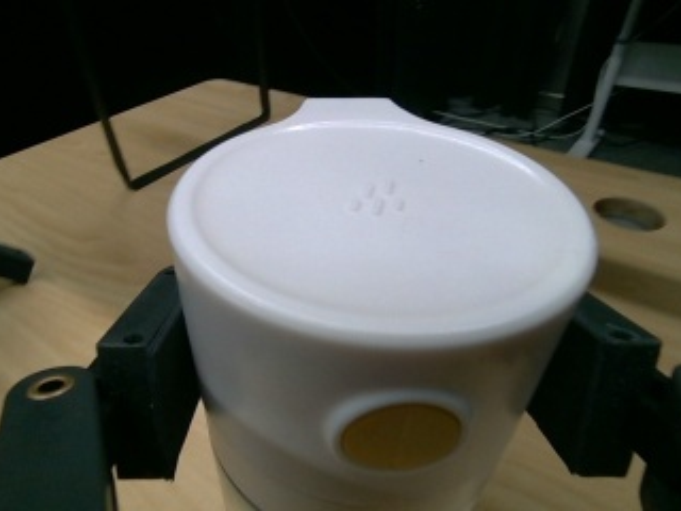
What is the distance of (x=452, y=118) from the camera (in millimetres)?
2273

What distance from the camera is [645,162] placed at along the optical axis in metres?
1.834

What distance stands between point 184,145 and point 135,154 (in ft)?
0.150

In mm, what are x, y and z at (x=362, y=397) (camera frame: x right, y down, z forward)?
(3, 17, 56)

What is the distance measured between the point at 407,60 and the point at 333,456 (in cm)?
182.7

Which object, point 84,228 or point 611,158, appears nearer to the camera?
point 84,228

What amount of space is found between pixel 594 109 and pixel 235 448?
85.40 inches

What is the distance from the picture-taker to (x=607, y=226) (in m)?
0.344

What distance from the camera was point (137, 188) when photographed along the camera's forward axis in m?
0.366

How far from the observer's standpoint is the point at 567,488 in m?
0.192

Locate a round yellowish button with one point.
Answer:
[401, 435]

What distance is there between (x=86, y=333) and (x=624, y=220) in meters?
0.370

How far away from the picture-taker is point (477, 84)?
2.377 m

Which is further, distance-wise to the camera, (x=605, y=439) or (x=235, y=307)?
(x=605, y=439)

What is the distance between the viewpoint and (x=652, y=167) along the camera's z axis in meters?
1.804

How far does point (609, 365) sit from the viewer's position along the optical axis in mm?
71

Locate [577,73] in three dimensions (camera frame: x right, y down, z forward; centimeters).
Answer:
(105.3, -81.2, 213.0)

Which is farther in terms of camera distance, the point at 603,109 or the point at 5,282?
the point at 603,109
